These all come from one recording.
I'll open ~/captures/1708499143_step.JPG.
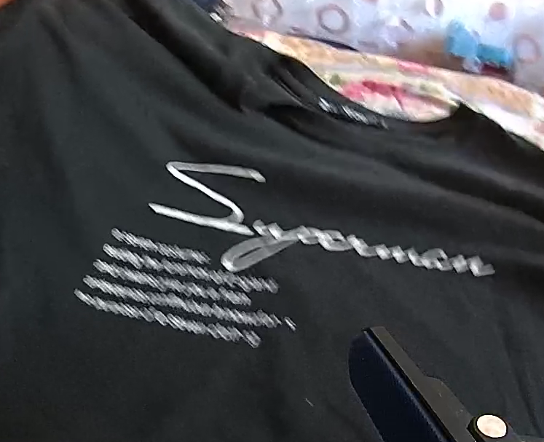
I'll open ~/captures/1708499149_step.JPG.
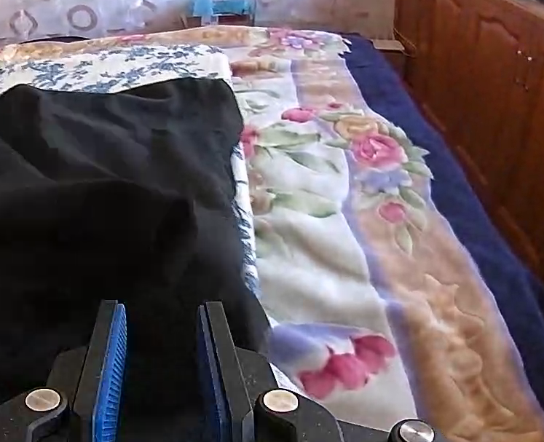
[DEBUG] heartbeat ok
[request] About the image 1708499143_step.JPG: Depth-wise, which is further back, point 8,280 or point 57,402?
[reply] point 8,280
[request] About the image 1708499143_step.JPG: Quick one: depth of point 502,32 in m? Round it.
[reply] 1.61
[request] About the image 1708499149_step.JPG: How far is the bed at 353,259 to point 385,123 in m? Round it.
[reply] 0.43
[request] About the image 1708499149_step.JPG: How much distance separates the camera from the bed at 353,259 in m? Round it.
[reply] 0.63
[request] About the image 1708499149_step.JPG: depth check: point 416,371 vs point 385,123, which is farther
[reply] point 385,123
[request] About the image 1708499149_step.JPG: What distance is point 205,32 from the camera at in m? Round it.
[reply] 1.39
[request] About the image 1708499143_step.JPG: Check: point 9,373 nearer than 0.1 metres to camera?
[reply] nope
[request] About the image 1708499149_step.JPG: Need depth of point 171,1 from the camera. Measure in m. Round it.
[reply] 1.92
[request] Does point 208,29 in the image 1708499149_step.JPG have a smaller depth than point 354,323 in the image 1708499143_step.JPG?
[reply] nope
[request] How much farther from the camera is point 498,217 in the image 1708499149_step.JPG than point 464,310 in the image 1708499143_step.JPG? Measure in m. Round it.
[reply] 1.15
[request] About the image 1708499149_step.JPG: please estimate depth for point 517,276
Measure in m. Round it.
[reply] 0.60
